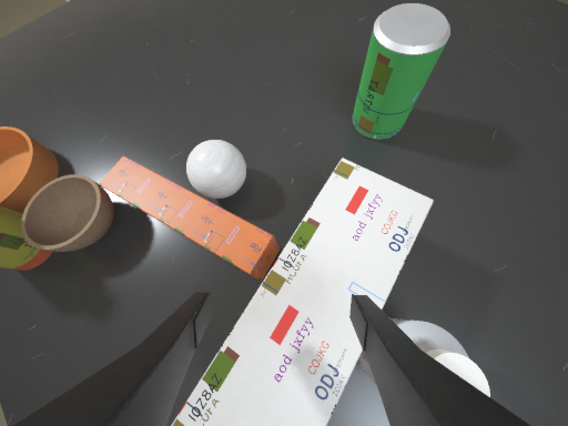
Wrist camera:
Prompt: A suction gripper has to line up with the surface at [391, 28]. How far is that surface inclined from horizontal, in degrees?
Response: 0 degrees

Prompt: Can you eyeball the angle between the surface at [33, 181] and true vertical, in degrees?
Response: 2 degrees

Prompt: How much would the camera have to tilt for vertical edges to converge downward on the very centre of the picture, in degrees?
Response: 22 degrees

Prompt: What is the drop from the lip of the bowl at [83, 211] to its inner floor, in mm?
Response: 41 mm

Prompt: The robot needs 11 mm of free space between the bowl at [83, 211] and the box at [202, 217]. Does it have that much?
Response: No

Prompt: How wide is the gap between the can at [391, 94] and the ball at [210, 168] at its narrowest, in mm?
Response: 151 mm

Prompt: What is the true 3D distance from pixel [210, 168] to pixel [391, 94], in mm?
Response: 199 mm

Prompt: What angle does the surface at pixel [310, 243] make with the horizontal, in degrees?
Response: 0 degrees

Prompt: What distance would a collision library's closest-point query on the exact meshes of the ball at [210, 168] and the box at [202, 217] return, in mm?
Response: 9 mm

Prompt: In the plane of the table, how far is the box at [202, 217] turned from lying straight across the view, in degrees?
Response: 30 degrees

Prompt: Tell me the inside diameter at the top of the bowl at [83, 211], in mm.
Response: 79 mm

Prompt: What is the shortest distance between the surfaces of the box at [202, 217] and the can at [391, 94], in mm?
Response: 183 mm

